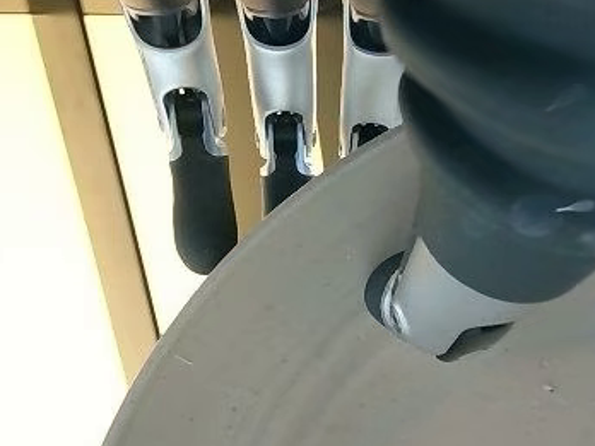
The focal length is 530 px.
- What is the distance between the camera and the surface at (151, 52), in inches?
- Its depth is about 5.2 in.
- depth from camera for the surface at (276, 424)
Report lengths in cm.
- The depth is 10.5 cm.
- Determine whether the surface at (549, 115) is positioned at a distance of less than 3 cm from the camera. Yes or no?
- No.
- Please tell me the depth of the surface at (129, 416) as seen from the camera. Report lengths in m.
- 0.096 m.
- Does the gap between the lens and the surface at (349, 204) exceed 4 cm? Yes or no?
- Yes.
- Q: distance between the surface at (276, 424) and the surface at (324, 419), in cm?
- About 1.0 cm, straight-line.
